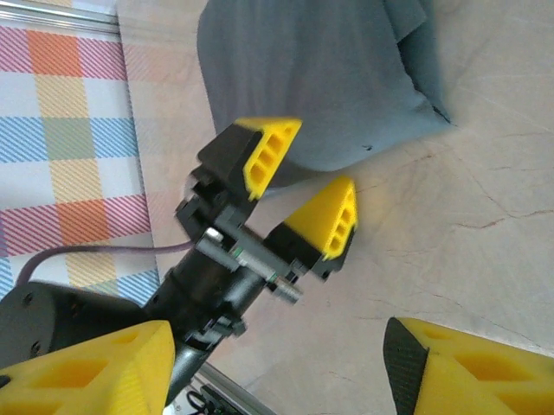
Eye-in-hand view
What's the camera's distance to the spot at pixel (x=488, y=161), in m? 0.19 m
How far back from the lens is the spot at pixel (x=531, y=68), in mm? 166 mm
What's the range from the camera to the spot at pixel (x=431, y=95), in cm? 20 cm
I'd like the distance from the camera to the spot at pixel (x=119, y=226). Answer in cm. 74 cm
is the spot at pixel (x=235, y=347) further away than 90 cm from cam no
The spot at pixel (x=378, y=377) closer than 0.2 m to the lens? no
